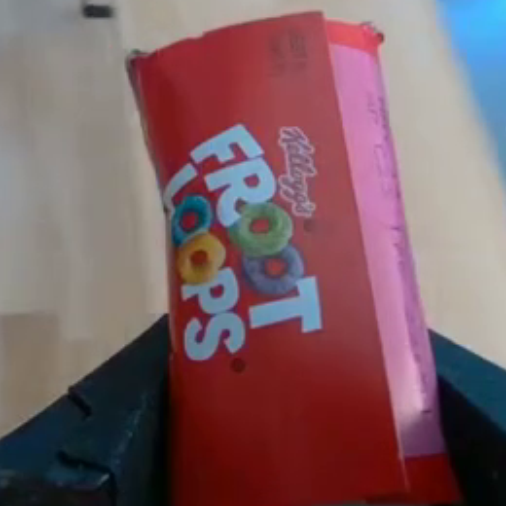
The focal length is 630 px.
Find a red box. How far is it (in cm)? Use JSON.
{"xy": [306, 434], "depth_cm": 6.8}
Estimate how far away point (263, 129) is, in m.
0.08
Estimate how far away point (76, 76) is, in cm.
47.6
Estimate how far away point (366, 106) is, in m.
0.09
